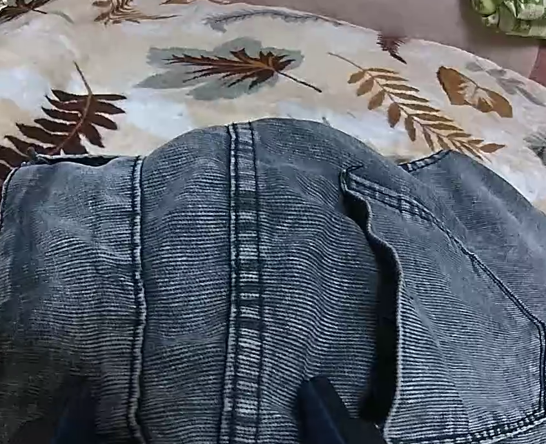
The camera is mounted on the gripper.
need distance the leaf-print blanket at column 78, row 64 to the spot at column 194, row 335
0.256 meters.
For the spot at column 79, row 55 and the spot at column 321, row 256, whose distance to the camera is larger?
The spot at column 79, row 55.
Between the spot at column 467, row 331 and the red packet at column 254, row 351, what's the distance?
This photo doesn't show any red packet.
